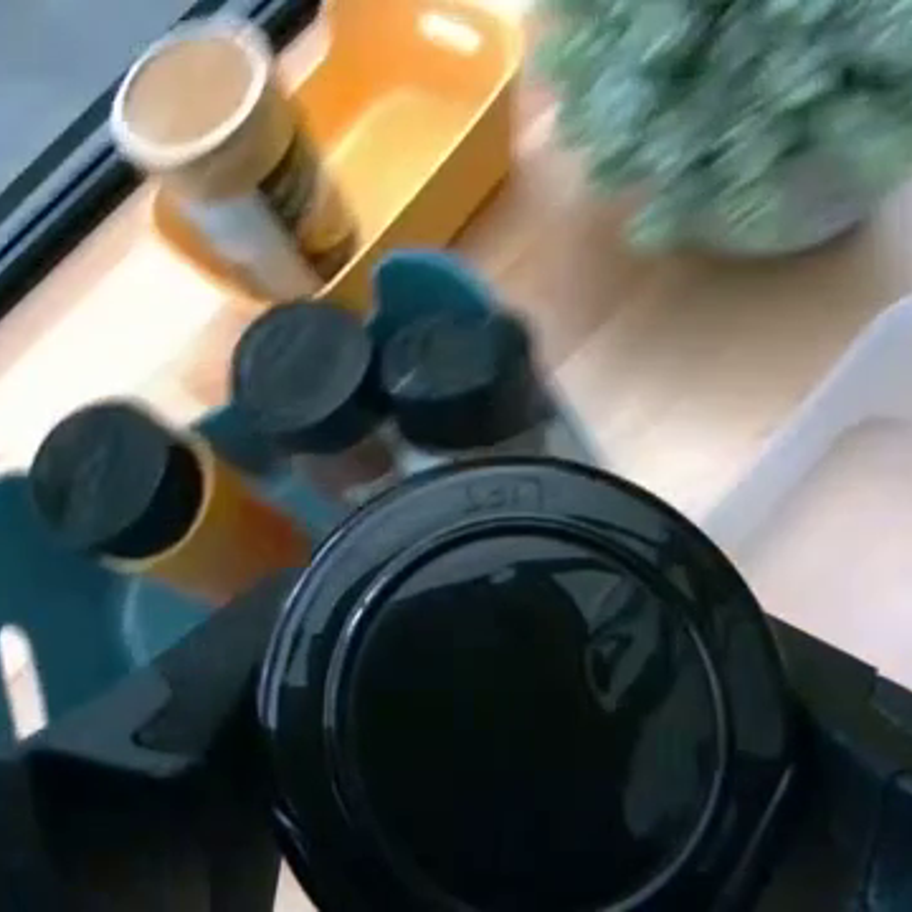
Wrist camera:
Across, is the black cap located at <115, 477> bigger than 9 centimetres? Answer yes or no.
no
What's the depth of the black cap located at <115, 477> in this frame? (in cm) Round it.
23
